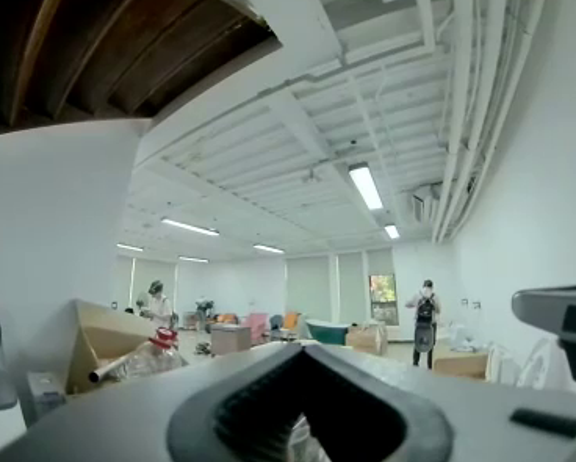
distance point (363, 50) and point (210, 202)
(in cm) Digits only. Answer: 305.1
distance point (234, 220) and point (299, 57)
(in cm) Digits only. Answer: 352.9
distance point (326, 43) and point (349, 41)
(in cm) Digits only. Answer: 12.7
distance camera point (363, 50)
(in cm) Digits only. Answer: 102.6
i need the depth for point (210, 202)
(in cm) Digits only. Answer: 357.4
